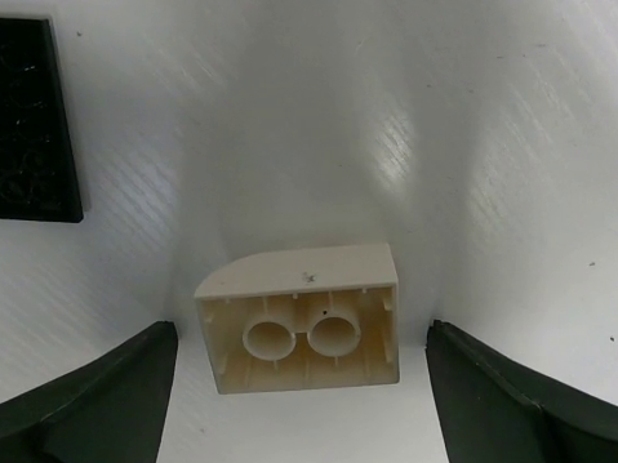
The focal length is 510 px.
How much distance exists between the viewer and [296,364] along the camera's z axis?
0.428ft

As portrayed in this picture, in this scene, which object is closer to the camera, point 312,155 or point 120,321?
point 312,155

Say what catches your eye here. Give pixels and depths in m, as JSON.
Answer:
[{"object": "tan brick", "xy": [301, 317], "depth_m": 0.126}]

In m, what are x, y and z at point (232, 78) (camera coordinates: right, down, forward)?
(-0.017, -0.035, 0.117)

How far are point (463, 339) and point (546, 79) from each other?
0.06 meters

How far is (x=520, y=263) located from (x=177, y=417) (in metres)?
0.12

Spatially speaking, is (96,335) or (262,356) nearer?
(262,356)

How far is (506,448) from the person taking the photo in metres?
0.09

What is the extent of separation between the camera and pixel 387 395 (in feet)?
0.53

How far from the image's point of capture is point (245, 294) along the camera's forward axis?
0.393 ft

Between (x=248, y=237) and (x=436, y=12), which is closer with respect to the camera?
(x=436, y=12)

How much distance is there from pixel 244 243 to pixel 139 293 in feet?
0.12

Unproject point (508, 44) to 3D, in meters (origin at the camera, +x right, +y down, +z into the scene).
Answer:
(0.044, -0.041, 0.114)

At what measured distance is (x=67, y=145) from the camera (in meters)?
0.12

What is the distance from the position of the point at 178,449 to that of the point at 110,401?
0.287ft

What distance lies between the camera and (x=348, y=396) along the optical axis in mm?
161

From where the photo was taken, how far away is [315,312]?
12.4 centimetres

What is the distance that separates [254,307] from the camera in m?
0.12
